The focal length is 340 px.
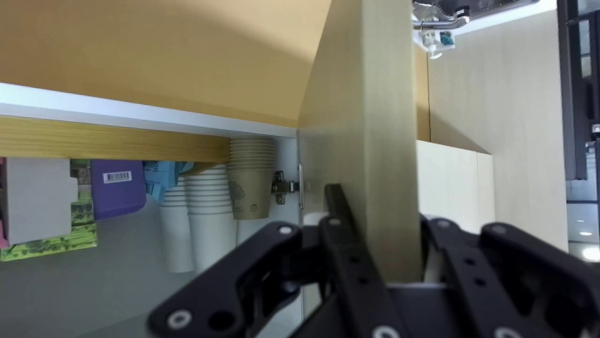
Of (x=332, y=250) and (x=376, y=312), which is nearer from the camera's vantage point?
(x=376, y=312)

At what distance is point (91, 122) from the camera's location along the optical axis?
12.89 inches

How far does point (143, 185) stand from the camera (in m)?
0.466

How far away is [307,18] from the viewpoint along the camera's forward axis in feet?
3.394

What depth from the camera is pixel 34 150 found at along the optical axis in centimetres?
30.6

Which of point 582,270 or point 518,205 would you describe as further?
point 518,205

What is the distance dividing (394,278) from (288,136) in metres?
0.398

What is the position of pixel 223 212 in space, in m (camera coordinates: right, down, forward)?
(-0.124, 0.066, 0.545)

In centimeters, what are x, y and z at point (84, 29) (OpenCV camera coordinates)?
(-35.6, -23.1, 56.3)

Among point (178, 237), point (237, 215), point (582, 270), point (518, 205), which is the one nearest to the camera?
point (582, 270)

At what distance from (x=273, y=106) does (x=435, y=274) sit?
84.6cm

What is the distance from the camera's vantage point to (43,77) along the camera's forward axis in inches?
20.48

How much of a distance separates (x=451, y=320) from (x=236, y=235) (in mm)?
522

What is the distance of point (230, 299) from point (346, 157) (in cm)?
8.5

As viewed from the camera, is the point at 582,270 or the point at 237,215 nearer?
the point at 582,270

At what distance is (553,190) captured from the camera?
1.707m

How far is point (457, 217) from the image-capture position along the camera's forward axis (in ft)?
4.001

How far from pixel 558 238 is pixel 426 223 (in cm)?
202.3

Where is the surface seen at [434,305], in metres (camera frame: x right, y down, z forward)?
(0.034, 0.035, 0.089)

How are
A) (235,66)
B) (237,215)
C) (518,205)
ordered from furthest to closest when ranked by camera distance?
(518,205) → (235,66) → (237,215)

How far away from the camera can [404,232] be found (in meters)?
0.122

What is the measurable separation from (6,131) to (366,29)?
0.316m

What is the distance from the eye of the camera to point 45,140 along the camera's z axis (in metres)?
0.311
